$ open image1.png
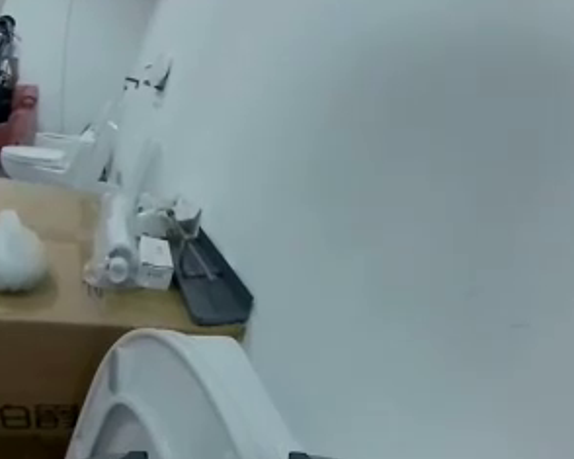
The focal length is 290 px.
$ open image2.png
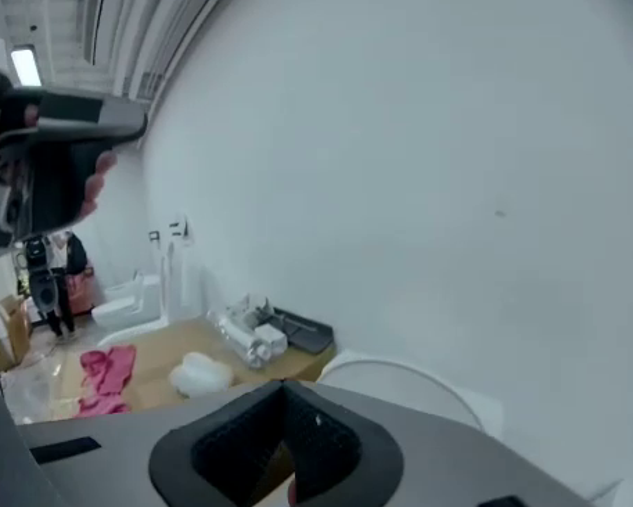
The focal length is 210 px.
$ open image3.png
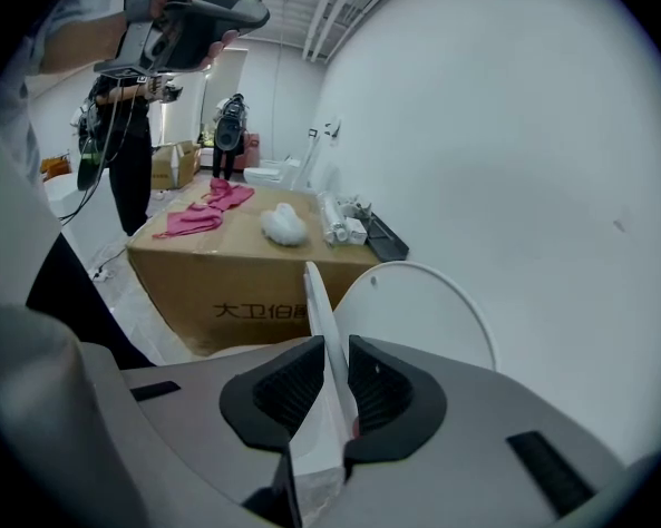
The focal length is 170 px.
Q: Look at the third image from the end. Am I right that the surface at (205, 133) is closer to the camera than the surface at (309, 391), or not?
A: No
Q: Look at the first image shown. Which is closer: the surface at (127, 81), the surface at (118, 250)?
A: The surface at (118, 250)
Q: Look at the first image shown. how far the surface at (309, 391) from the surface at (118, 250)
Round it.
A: 38 cm
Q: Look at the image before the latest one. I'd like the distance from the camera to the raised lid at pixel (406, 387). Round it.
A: 30 cm
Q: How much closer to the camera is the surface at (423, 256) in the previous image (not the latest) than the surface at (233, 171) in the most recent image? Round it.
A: 209 cm
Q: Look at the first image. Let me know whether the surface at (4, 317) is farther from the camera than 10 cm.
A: Yes
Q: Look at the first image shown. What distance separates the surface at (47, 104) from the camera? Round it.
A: 256 cm
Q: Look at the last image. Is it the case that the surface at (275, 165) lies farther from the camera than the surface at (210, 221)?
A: Yes
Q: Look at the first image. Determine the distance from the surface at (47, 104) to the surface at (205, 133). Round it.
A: 310 cm
